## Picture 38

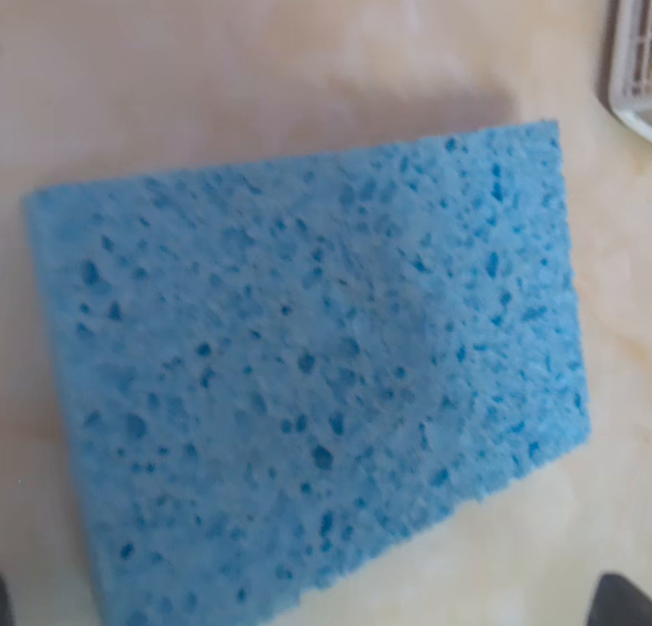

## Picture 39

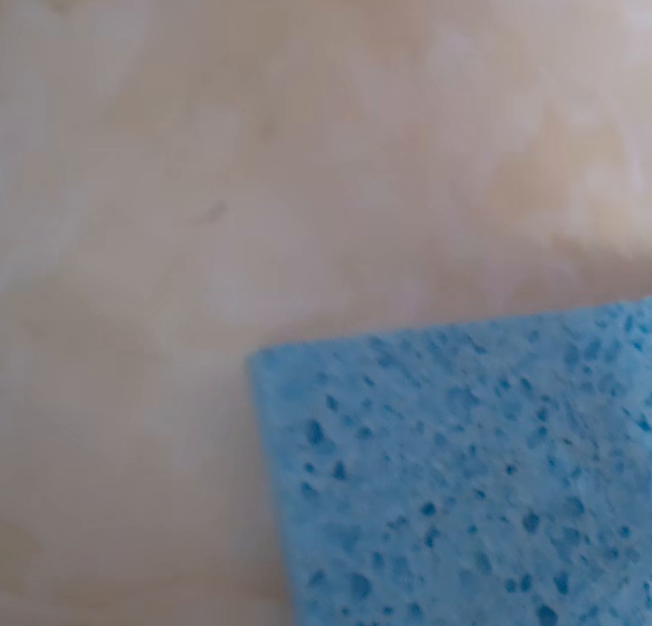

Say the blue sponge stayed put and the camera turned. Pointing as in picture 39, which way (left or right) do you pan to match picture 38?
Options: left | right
right
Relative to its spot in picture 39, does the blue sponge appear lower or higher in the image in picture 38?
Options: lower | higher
higher
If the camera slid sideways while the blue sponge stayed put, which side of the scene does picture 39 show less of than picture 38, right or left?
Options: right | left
right
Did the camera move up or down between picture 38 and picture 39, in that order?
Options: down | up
up
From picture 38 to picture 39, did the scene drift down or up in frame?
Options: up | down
down
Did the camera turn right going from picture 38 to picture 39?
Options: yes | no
no
